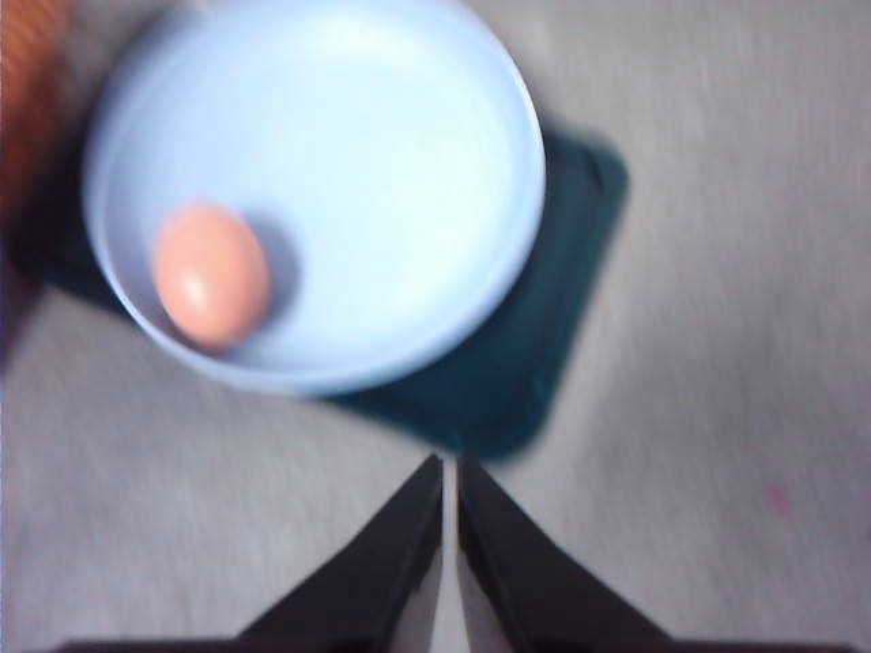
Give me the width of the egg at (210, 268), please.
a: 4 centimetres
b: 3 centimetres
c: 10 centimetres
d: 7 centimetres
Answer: a: 4 centimetres
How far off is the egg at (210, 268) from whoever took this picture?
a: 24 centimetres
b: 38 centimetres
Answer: a: 24 centimetres
